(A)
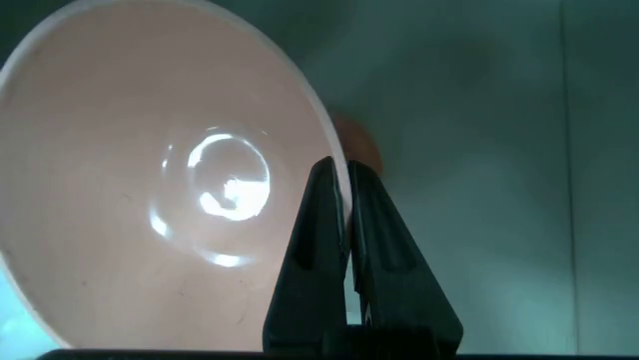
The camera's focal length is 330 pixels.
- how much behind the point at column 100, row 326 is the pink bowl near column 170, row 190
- 0.030 metres
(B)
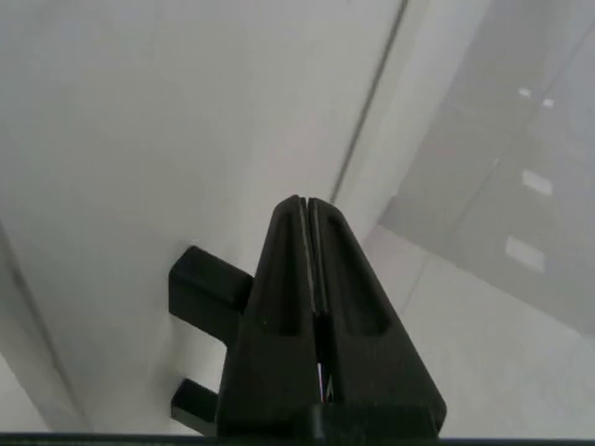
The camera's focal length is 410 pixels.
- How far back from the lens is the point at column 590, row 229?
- 0.937 metres
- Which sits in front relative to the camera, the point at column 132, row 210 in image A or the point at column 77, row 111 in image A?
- The point at column 77, row 111 in image A
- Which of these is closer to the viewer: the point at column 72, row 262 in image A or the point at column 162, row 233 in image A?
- The point at column 72, row 262 in image A
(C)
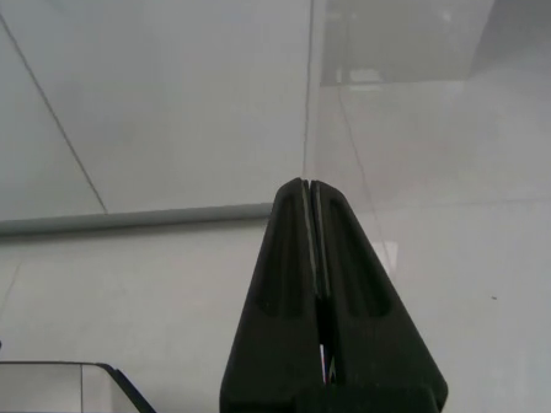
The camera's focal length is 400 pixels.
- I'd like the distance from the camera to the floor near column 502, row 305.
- 0.763 metres
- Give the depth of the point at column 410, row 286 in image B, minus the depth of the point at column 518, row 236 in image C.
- 0.219 metres
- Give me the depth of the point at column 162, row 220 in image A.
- 0.198 metres
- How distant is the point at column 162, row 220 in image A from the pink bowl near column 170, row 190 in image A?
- 0.019 metres
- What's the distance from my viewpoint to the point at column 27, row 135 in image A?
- 0.155 metres
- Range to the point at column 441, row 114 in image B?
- 0.963 metres
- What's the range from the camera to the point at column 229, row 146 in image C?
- 0.699 metres
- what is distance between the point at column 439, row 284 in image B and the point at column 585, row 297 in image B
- 0.338 metres
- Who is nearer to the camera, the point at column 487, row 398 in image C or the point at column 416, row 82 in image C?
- The point at column 487, row 398 in image C
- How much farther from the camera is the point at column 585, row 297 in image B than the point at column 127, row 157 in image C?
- 0.328 metres
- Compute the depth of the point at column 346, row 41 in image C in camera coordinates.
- 1.177 metres
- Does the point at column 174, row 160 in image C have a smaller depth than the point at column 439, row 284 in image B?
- Yep
